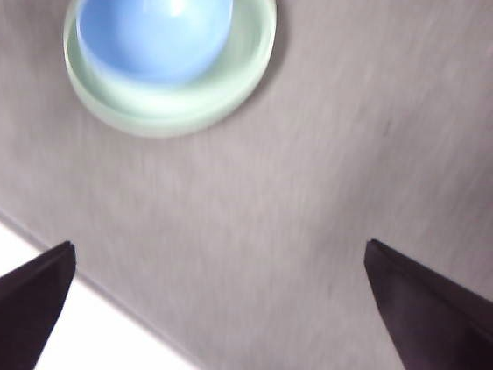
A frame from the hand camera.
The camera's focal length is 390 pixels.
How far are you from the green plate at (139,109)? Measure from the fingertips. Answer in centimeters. 26.7 centimetres
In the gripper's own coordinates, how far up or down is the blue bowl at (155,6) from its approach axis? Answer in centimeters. up: 7.0 centimetres
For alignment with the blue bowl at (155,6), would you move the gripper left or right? left
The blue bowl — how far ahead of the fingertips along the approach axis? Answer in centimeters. 30.8 centimetres
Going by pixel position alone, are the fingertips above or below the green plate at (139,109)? below
